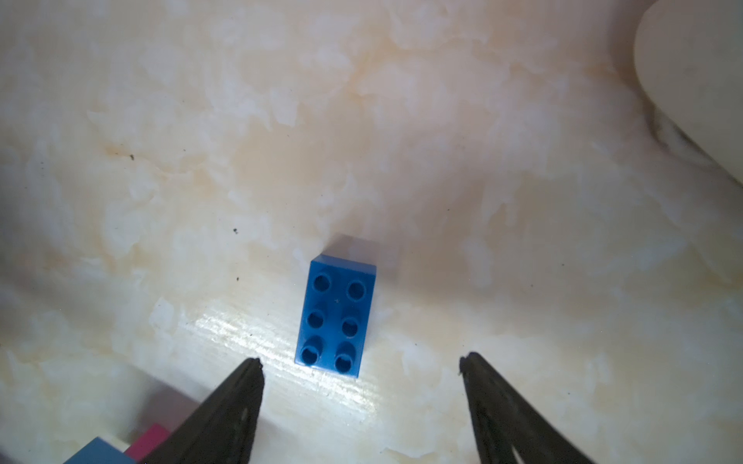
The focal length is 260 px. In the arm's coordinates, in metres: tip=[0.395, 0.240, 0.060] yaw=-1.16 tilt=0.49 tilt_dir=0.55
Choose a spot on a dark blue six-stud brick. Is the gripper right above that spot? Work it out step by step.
Dark blue six-stud brick: at (334, 324)
Spot straight below the gripper: (369, 338)
Gap right in the picture: about -0.018 m
Gap up in the picture: about 0.006 m
Picture right, in the arm's axes = (cos(yaw), sin(yaw)) = (cos(-1.16), sin(-1.16)) = (0.399, -0.917)
Picture up, in the arm's axes = (-sin(yaw), cos(yaw)) = (0.917, 0.399)
Move = gap right * picture right + gap up * picture up = -0.018 * (0.399, -0.917) + 0.006 * (0.917, 0.399) = (-0.002, 0.019) m
New position = tip + move = (0.395, 0.240) + (-0.002, 0.019) = (0.393, 0.259) m
Length of the move = sqrt((-0.002)^2 + 0.019^2) = 0.019 m
Lined up (within 0.02 m)? 0.019 < 0.02, so yes
